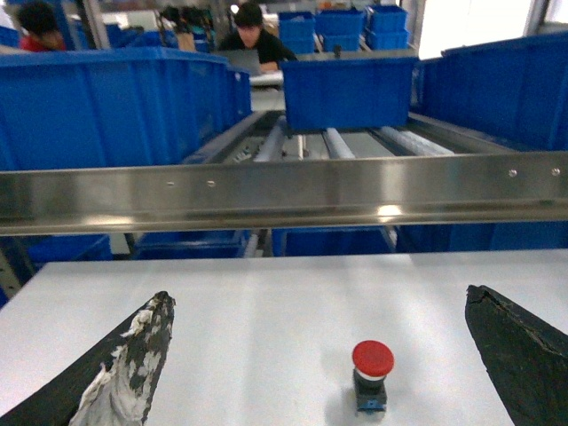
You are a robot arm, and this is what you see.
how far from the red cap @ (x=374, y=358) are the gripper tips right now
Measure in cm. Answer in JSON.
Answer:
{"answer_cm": 25.9}
